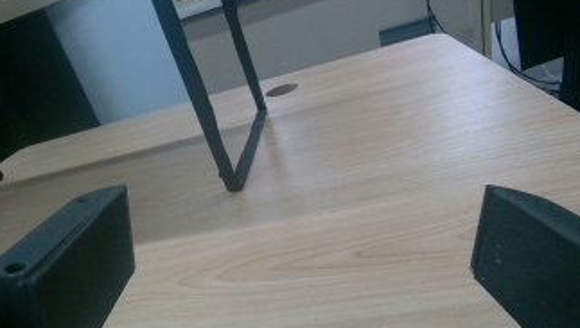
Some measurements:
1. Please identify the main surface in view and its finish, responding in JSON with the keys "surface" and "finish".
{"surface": "table", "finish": "light wood grain"}
2. How much distance separates the camera from the spot at pixel <293, 251>?
Around 21 centimeters.
3. Of the spot at pixel <456, 120> and the wooden table near <388, 230>, which is a longer way from the camera?
The spot at pixel <456, 120>.
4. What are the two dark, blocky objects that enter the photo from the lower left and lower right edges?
The gripper's fingers
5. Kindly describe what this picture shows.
The picture shows a tilted view, taken between two dark gripper fingers, of a light wood-grain tabletop on which a dark, angular frame stands, with cables and dark equipment visible in the background.
